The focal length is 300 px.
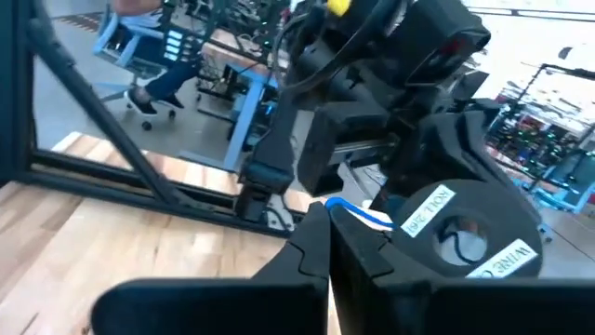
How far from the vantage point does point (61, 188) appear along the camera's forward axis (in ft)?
1.511

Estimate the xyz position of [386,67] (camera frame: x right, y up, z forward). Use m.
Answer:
(0.065, 0.071, 0.217)

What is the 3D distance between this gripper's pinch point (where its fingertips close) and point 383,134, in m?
0.109

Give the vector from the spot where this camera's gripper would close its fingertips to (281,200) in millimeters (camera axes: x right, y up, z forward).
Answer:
(-40, -49, 465)

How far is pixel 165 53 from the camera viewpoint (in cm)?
196.4

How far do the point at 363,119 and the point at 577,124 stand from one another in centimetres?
410.0

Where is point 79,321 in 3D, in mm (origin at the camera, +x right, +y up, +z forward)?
(-235, -169, 320)

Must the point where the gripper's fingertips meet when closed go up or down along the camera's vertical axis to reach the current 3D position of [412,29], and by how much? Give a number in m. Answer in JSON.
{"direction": "up", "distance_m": 0.110}

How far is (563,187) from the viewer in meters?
3.043

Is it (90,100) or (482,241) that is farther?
(90,100)

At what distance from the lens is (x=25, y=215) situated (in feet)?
1.322

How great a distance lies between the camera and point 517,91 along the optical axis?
352.4 centimetres

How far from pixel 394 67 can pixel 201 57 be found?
6.576ft

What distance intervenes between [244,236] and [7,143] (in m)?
0.369

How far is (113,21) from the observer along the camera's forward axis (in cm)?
197.1

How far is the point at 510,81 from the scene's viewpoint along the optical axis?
363.9 centimetres

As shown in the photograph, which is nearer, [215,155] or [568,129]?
[215,155]

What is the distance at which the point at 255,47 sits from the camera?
2018mm

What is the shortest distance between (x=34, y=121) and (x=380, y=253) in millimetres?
545

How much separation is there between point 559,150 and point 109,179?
156.60 inches

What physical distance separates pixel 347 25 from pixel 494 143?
3.907m

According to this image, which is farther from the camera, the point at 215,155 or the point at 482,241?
the point at 215,155

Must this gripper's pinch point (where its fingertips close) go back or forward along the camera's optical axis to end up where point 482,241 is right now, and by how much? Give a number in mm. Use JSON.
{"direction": "forward", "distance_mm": 57}

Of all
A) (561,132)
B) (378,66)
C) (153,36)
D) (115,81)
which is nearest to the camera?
(378,66)

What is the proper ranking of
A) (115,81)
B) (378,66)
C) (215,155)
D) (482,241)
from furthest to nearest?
1. (115,81)
2. (215,155)
3. (378,66)
4. (482,241)

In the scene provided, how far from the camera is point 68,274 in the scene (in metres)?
0.358

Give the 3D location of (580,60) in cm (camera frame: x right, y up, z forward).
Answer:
(316.3, 116.1, 329.9)
